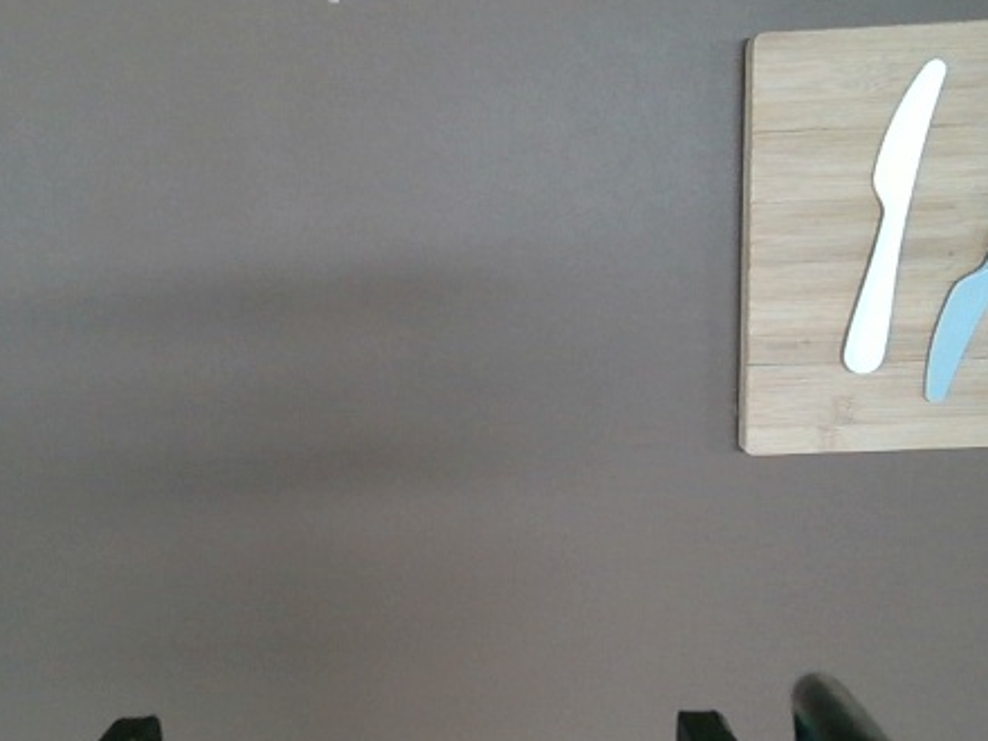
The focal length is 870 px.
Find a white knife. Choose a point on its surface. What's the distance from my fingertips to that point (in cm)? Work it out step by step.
Where the fingertips would meet: pixel (419, 726), depth: about 16.4 cm
White knife: pixel (903, 142), depth: about 47.5 cm
Ahead = object depth - fingertip depth = 47.5 - 16.4 = 31.1 cm
Right of the fingertips: about 24.6 cm
Down from the fingertips: about -20.7 cm
Total distance = sqrt(ahead^2 + right^2 + down^2) = sqrt(31.1^2 + 24.6^2 + (-20.7)^2) = 44.7 cm
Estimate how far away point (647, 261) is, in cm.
50.8
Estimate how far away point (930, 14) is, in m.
0.474
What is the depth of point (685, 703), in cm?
57.1
